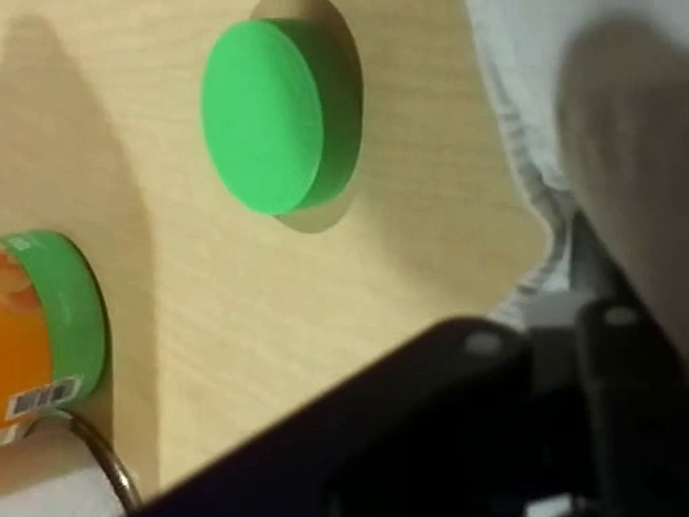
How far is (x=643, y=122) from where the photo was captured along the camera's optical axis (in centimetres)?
12.4

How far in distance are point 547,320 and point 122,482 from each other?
0.413 metres

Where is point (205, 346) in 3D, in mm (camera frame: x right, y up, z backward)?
(-59, -37, -442)

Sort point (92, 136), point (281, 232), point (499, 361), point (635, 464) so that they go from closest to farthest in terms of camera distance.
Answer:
point (635, 464)
point (499, 361)
point (281, 232)
point (92, 136)

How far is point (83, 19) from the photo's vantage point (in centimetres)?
46.7

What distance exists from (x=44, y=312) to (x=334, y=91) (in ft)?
0.699

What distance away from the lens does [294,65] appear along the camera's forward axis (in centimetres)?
33.5

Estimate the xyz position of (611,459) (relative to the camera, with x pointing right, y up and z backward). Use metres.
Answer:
(0.025, -0.019, -0.093)

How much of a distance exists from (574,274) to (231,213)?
0.902 feet

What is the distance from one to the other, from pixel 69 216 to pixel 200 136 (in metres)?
0.124

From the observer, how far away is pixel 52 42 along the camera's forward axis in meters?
0.492

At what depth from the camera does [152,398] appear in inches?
19.02

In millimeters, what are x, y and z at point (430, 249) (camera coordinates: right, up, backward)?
(29, 3, -332)

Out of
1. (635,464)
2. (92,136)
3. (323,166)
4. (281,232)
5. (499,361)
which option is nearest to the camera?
(635,464)

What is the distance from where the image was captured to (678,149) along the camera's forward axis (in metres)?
0.123

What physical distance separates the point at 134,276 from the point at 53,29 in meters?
0.125

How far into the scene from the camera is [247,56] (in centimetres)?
35.2

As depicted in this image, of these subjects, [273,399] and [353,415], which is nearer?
[353,415]

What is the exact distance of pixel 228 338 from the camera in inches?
16.87

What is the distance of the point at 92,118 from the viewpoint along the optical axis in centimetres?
47.7

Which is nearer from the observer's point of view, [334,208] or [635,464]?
[635,464]

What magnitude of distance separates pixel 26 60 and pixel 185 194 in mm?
142

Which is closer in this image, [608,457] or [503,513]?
[608,457]
